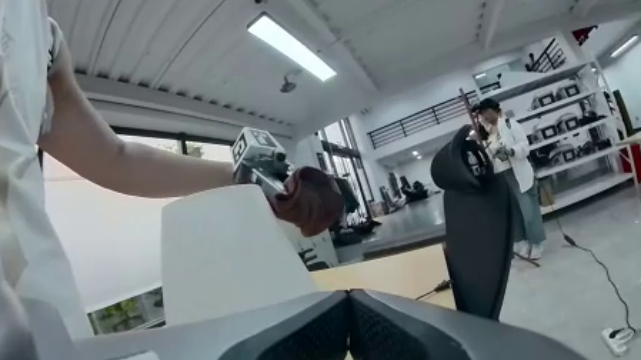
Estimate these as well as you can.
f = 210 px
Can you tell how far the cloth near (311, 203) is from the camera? Depth: 29.9 cm.
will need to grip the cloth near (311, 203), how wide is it Something like 9.5 cm.
